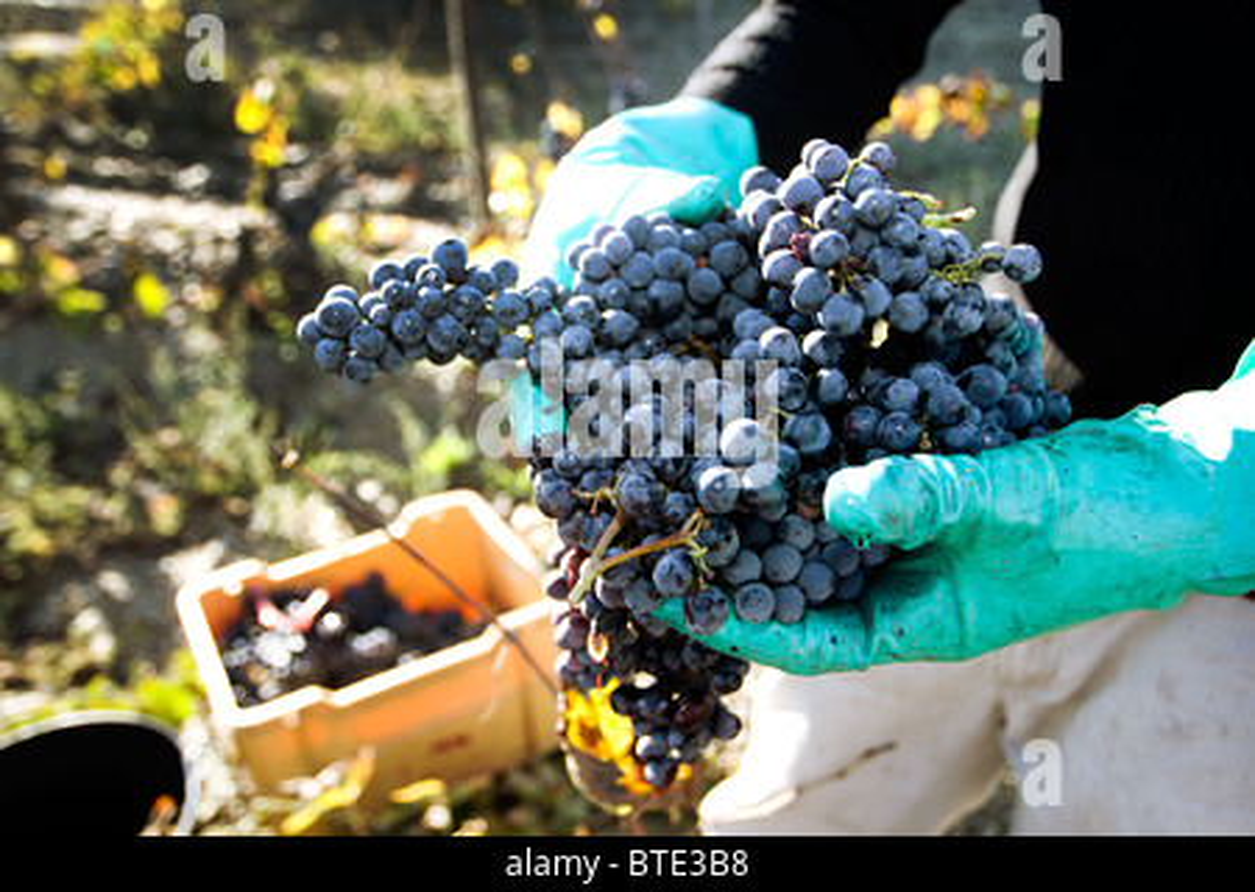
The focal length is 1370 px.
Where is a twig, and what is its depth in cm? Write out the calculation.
Pixel: (414, 553)
Edges: (285, 452), (556, 687)
Size in the image = √((556 − 285)² + (687 − 452)²) = 359 px
Real size ≈ 20.8 cm
Depth = focal length × real size / size in the image = 1370 × 20.8 / 359 = 79.4 cm
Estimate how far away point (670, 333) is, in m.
0.708
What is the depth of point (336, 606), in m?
1.182
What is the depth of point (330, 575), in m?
1.186
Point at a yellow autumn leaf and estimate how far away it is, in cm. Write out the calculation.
Pixel: (598, 726)
Edges: (573, 692), (623, 756)
Size in the image = √((623 − 573)² + (756 − 692)²) = 81 px
Real size ≈ 5.0 cm
Depth = focal length × real size / size in the image = 1370 × 5.0 / 81 = 84.6 cm
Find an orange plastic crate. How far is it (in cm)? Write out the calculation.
Pixel: (419, 692)
Edges: (207, 695), (550, 628)
Size in the image = √((550 − 207)² + (695 − 628)²) = 349 px
Real size ≈ 28.5 cm
Depth = focal length × real size / size in the image = 1370 × 28.5 / 349 = 111.9 cm
